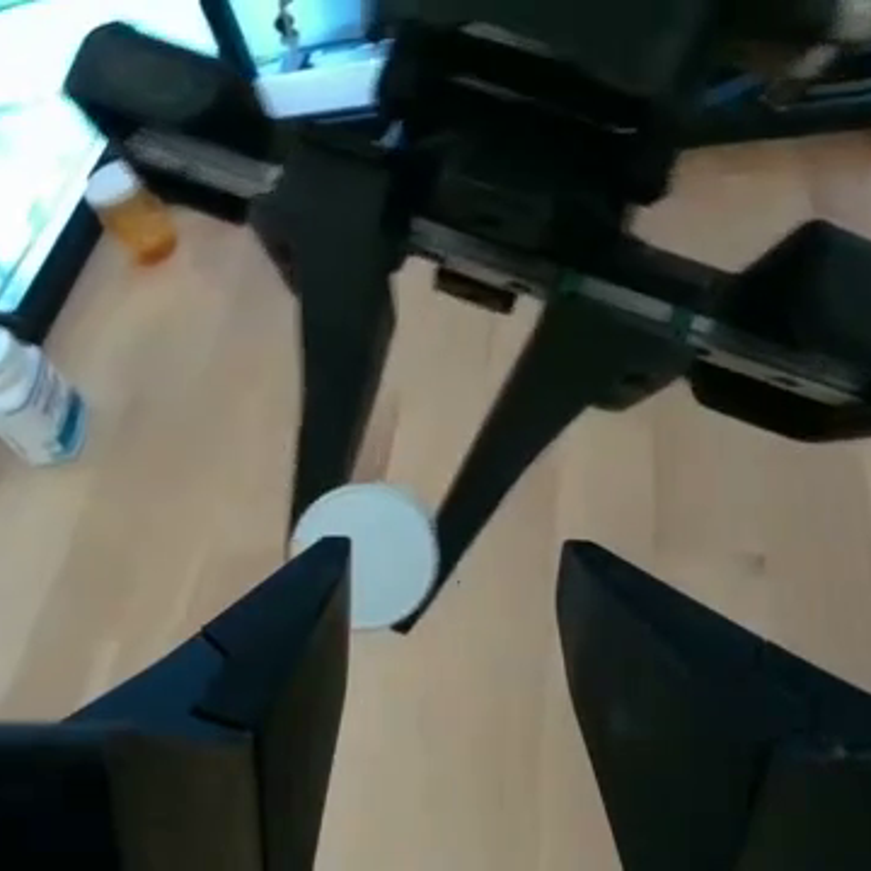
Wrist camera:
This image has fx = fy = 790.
how far is the labelled white bottle in front of gripper along the direction its pointing
Report lengths in inches. Digits only.
Answer: 13.8
How far forward until the jaws are level with the round cap at (366,511) in inches? Digits only.
Answer: 1.4
Tell me the sideways distance I'd have to cover to line up with the round cap at (366,511). Report lengths in inches.
Answer: left by 0.6
need to line the fingers up with the labelled white bottle, which way, left or right?
Answer: left
